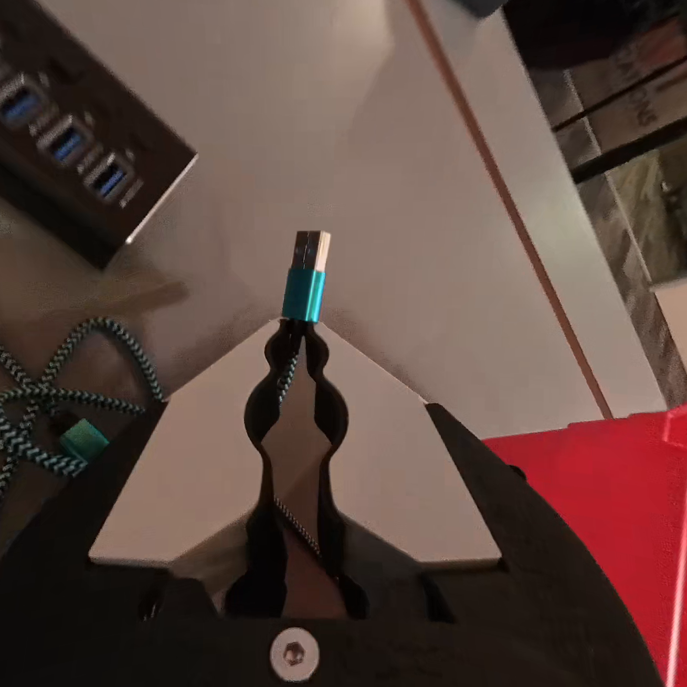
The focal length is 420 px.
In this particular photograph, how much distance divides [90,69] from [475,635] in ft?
0.545

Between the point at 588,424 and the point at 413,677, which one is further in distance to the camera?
the point at 588,424

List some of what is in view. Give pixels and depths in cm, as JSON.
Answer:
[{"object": "red bin", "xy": [612, 539], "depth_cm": 15.9}]

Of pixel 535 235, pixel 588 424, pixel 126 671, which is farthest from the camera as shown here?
pixel 535 235

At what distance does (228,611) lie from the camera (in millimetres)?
140

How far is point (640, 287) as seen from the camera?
3.470 meters

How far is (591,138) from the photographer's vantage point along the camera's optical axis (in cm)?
332.0

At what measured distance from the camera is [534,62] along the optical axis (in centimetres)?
181.0

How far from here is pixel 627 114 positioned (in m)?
3.249

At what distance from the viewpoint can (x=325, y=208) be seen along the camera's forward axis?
216 millimetres

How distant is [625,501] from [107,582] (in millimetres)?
183

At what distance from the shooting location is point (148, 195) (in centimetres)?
12.6

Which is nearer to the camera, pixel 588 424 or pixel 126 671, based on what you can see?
pixel 126 671

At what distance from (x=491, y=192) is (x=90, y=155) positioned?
0.305 m

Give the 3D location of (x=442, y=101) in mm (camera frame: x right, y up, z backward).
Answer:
(69, 175, -325)

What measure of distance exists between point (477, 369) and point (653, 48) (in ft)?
12.256

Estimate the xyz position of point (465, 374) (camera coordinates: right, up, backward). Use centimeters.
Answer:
(7.4, -2.0, -27.4)

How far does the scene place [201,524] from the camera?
2.60 inches
